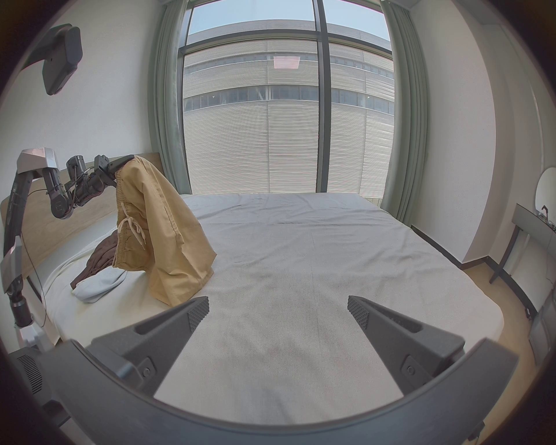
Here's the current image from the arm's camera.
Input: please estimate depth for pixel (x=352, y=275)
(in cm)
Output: Depth: 42.0 centimeters.
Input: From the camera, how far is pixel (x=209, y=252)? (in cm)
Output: 45.0 centimeters, roughly.
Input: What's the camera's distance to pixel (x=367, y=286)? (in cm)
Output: Somewhere near 37.2 centimeters.
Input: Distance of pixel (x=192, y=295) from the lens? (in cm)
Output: I'd estimate 36.0 centimeters.
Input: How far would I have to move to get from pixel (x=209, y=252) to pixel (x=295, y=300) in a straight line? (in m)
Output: It's about 0.297 meters.
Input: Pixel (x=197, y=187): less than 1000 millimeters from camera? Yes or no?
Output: no
